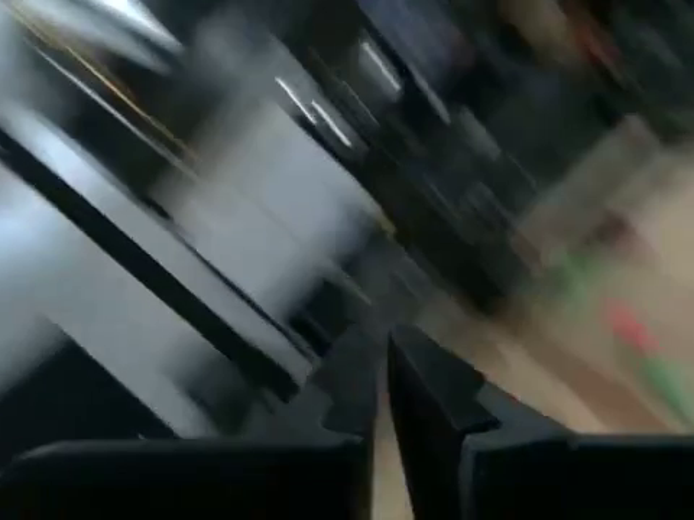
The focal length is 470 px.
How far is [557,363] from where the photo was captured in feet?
1.700

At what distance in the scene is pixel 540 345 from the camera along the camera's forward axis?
55.7cm

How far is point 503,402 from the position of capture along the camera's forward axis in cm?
6.7

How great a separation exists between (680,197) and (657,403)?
0.279 metres

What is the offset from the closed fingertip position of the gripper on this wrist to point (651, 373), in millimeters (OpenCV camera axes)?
(264, 83, 310)

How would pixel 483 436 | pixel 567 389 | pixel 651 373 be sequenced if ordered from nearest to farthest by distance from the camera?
pixel 483 436 < pixel 651 373 < pixel 567 389

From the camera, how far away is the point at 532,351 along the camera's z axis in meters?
0.560

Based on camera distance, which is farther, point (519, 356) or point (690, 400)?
point (519, 356)

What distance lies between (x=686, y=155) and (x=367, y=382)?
2.263ft

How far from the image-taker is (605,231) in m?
0.616

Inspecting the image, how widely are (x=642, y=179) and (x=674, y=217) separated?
11.7 centimetres

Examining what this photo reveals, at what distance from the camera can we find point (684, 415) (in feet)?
1.223

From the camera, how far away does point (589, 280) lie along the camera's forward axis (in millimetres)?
570

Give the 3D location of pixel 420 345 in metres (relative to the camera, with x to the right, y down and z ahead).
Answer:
(0.014, 0.016, 0.088)

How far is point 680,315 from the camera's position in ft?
1.437

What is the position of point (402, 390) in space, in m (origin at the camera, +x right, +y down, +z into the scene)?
(0.011, 0.025, 0.089)

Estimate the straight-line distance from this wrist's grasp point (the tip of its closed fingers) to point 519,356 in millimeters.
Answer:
514

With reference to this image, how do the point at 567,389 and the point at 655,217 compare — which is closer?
the point at 567,389

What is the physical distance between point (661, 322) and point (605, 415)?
0.107 m

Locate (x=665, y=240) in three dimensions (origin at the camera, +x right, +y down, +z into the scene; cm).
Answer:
(35.3, -2.2, 51.7)

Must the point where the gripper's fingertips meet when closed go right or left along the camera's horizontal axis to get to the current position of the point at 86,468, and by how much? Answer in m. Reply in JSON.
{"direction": "left", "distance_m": 0.029}

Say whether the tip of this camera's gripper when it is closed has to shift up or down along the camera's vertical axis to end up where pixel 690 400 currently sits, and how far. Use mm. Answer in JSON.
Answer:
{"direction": "down", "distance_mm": 95}

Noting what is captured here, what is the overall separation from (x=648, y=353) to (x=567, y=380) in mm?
83

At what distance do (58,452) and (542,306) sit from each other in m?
0.636

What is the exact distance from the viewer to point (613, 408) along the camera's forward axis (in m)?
0.425

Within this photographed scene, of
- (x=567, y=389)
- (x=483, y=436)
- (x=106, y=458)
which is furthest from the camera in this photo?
(x=567, y=389)

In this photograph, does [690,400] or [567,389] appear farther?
[567,389]
